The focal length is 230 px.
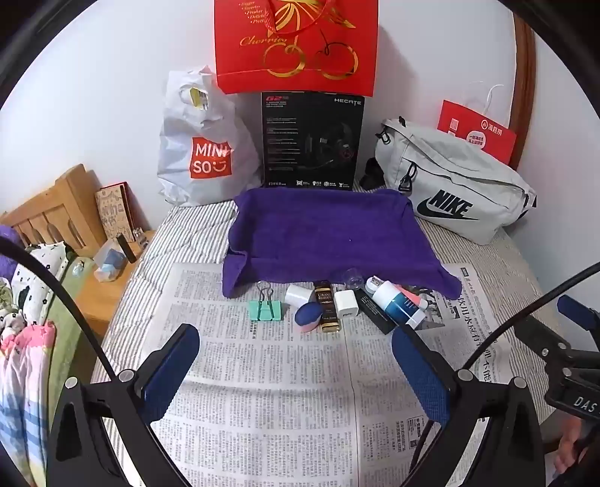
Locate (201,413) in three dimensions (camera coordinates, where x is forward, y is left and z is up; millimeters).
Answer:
(197, 105, -168)

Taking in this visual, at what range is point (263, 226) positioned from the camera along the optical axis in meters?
0.418

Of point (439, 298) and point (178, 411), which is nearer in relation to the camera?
point (178, 411)

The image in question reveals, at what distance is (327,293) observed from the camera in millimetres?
312

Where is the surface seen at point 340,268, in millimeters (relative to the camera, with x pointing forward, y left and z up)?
(315, -61, -11)

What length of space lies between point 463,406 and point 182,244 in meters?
0.447

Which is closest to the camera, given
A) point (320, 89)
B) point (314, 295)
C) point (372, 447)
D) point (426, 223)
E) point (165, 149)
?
point (372, 447)

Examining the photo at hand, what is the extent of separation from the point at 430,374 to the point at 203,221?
1.517 feet

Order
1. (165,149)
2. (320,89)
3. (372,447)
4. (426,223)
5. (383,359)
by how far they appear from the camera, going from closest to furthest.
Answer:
(372,447) → (383,359) → (320,89) → (165,149) → (426,223)

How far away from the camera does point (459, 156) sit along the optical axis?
0.371 metres

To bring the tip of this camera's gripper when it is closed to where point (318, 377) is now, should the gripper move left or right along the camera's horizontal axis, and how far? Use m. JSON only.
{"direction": "right", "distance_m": 0.025}

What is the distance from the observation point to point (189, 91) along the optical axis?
265mm

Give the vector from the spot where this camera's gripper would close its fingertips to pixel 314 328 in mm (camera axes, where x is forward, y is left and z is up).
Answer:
(154, -23, -52)

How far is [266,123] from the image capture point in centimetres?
40.8

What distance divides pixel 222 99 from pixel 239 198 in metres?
0.204

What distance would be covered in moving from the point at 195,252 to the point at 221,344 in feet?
0.618

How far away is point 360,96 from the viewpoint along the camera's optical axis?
1.183ft

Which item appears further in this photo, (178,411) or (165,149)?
(165,149)

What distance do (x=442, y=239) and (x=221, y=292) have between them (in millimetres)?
438

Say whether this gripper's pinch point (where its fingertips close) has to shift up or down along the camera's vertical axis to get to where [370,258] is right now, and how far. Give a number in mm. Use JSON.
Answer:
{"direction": "up", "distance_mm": 38}

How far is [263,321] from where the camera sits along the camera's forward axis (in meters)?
0.292

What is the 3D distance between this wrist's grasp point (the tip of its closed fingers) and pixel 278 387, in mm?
144

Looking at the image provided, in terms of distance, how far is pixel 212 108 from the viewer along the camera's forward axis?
0.299m

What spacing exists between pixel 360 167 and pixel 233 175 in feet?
1.120

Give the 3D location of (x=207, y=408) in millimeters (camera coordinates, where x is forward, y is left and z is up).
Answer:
(202, 98, -163)

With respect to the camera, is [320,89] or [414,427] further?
[320,89]

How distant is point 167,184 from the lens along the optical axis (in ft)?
1.453
